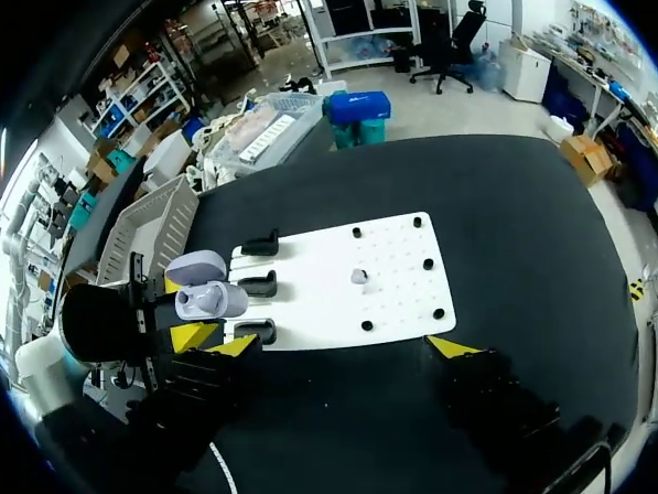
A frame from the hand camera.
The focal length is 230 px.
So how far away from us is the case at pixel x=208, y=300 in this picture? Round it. The camera is separated from the case at pixel x=208, y=300 by 12 cm.
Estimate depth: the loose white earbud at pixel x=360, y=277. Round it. The distance between the camera and the loose white earbud at pixel x=360, y=277 comes out to 24 cm.
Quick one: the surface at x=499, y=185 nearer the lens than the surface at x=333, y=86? yes
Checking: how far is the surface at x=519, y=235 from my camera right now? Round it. The surface at x=519, y=235 appears at a camera distance of 24 cm.
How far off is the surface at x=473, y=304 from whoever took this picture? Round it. Looking through the camera, the surface at x=473, y=304 is about 23 cm away.
